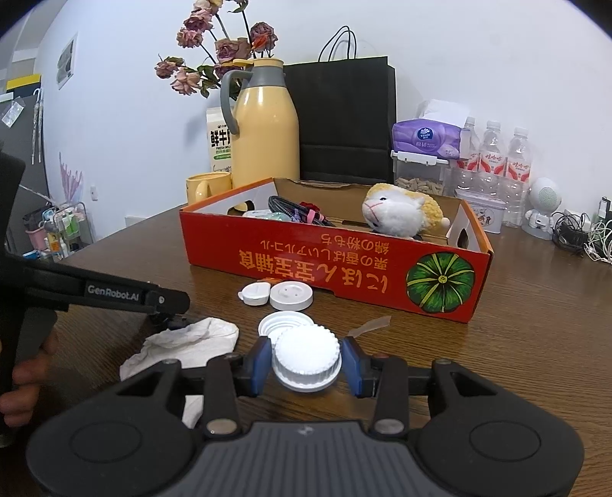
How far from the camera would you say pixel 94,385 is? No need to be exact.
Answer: 6 inches
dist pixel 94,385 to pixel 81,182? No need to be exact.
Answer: 72 inches
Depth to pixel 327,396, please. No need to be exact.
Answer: 7 inches
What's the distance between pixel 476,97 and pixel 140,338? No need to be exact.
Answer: 29 inches
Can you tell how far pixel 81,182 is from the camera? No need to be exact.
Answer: 51 inches
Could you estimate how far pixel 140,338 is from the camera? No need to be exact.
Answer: 8 inches
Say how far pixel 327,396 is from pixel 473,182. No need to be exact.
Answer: 22 inches
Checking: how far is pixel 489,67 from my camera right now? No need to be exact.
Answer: 16 inches
